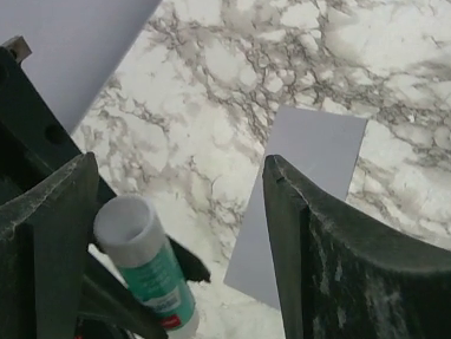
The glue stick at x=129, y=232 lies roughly 1.0 inches from the fingertips.
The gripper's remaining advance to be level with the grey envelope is 8.8 inches.
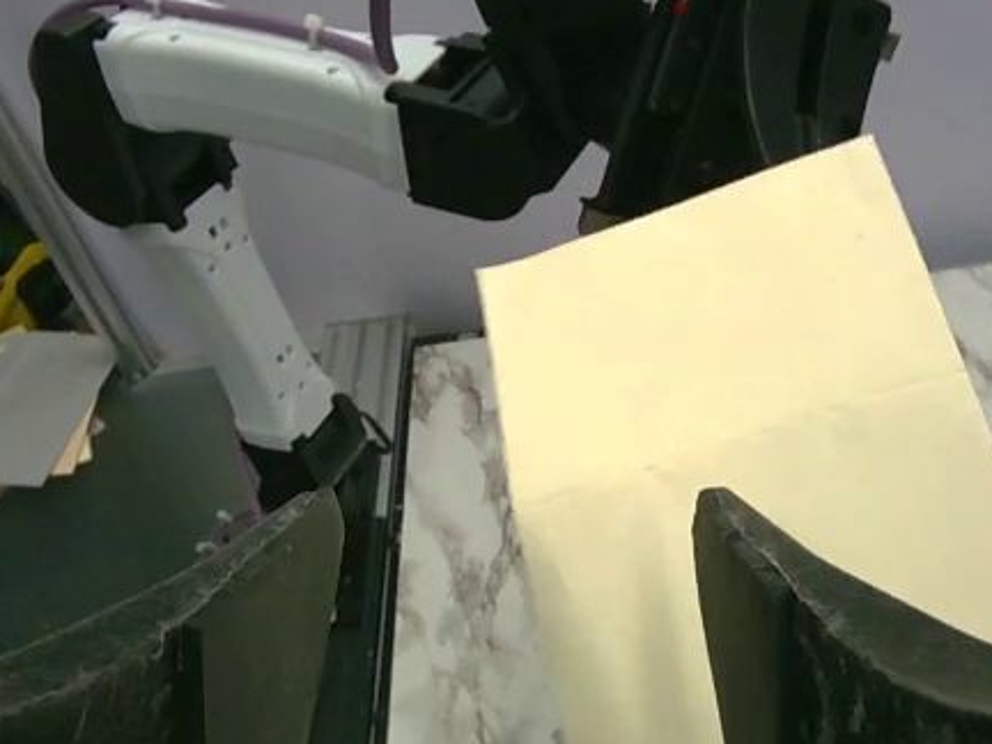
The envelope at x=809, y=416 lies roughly 3.3 inches from the fingertips.
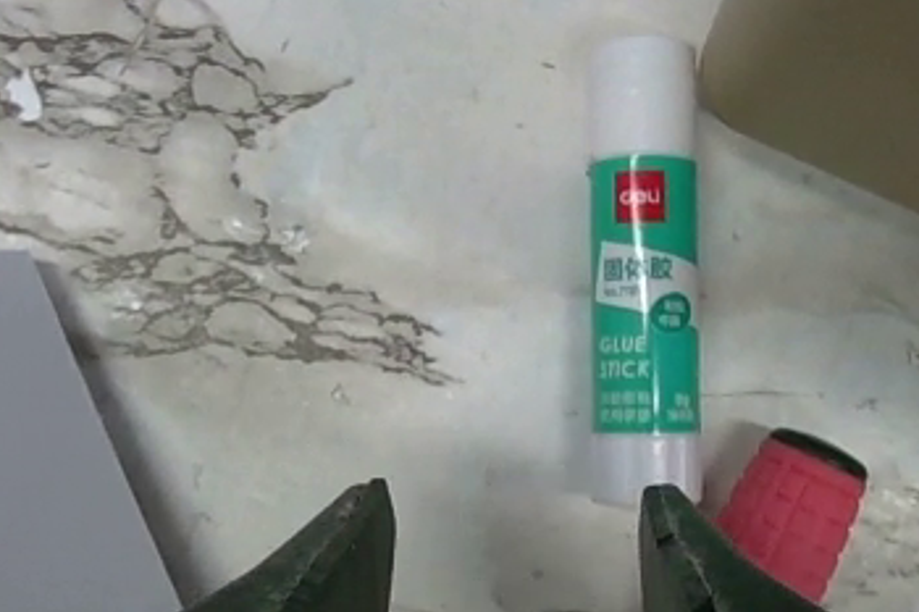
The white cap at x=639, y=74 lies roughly 3.2 inches from the fingertips.
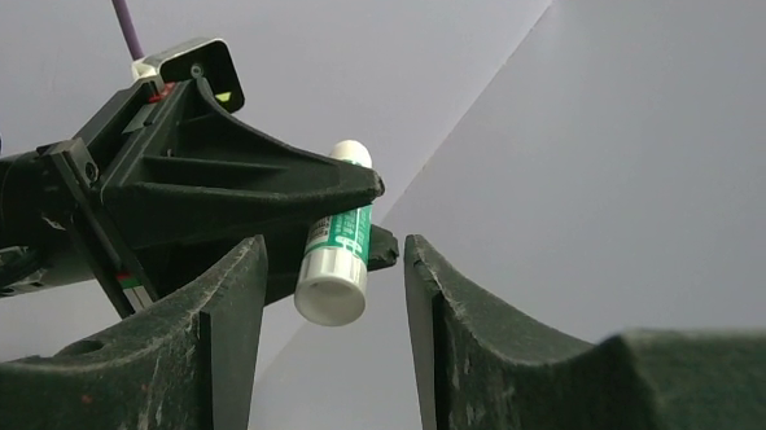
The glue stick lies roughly 0.6 inches from the fingertips.
